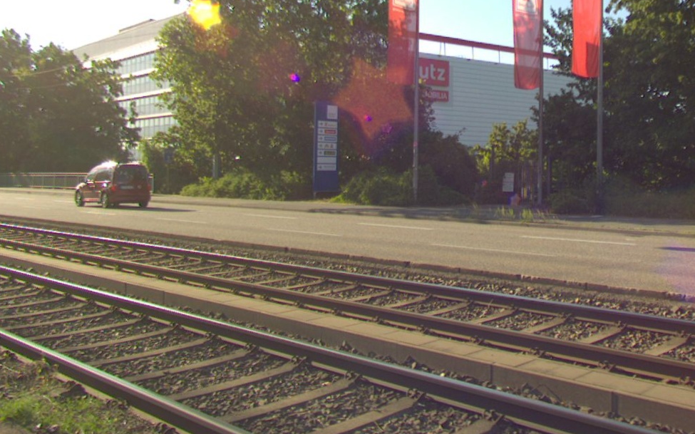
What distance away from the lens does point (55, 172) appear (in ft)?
222

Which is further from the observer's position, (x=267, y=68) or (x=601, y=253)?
(x=267, y=68)

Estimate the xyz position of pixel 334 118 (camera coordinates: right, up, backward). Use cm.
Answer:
(-58, 480, -3581)

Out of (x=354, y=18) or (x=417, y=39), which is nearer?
(x=417, y=39)

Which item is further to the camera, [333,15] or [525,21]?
[333,15]

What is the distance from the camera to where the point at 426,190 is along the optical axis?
2985 cm

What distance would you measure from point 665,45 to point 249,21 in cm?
1887

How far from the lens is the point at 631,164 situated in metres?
27.9

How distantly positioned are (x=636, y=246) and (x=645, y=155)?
1109 cm

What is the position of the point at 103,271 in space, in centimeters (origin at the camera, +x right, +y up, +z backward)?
(-397, -84, -1250)

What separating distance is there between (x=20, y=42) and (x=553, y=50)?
64.5 metres

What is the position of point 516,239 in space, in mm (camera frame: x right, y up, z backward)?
(4281, -549, -17692)

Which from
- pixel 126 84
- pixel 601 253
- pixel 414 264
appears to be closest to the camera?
pixel 414 264

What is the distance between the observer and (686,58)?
23.9 m

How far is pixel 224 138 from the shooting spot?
41.3 m

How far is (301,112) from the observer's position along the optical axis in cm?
4251

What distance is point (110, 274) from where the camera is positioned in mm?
12294

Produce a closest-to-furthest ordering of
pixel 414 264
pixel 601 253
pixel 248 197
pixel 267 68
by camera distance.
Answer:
pixel 414 264
pixel 601 253
pixel 267 68
pixel 248 197

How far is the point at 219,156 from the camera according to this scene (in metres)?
40.3

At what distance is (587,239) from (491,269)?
24.6 feet

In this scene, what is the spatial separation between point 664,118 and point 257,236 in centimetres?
1618

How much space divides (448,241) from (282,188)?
19.6 metres

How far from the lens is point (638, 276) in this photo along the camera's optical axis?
10336 mm
